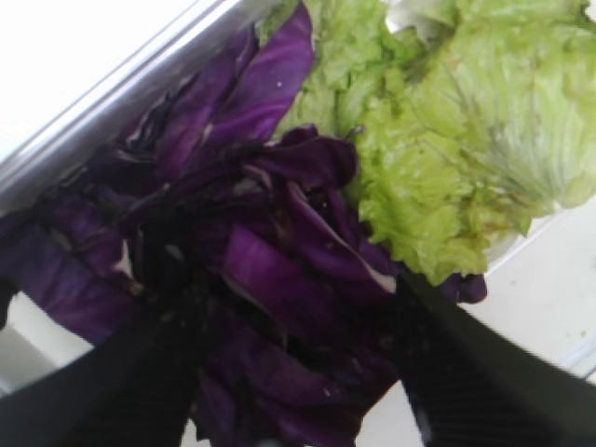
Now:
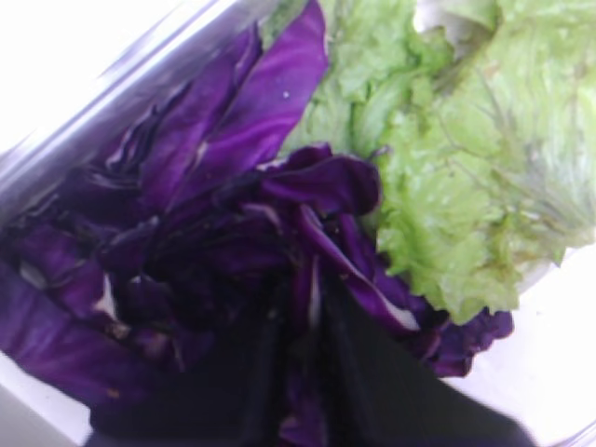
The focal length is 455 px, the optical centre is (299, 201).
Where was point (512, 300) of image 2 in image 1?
[482, 264]
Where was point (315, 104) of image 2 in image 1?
[304, 93]
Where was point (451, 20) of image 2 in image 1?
[421, 22]
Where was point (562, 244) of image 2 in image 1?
[526, 215]
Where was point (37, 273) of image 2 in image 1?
[65, 238]
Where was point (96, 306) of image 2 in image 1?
[115, 267]
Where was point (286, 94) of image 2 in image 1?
[279, 84]
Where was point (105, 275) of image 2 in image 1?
[123, 240]
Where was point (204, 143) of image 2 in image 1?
[209, 125]
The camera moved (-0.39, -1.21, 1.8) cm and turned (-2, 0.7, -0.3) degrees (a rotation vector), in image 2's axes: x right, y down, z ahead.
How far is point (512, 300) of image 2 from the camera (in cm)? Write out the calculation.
In image 1: (482, 264)
Lens distortion: small
Corrected for the turn = (482, 264) rotated by (2, -0.7, 0.3) degrees = (475, 249)
Parallax in y = 249 - 300 = -51 px
Pixels from centre = 249 - 201 = 48 px
Depth = (focal length * move down - pixels from centre * move ahead) / parallax = (455 * (-1.21) - 48 * 1.8) / (-51) = (-550.55 - 86.4) / (-51) = -636.95 / (-51) = 12.5 cm
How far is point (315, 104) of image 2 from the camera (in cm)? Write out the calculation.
In image 1: (304, 93)
Lens distortion: small
Corrected for the turn = (304, 93) rotated by (2, -0.7, 0.3) degrees = (299, 76)
Parallax in y = 76 - 104 = -28 px
Pixels from centre = 76 - 201 = -125 px
Depth = (focal length * move down - pixels from centre * move ahead) / parallax = (455 * (-1.21) - (-125) * 1.8) / (-28) = (-550.55 - (-225)) / (-28) = -325.55 / (-28) = 11.6 cm
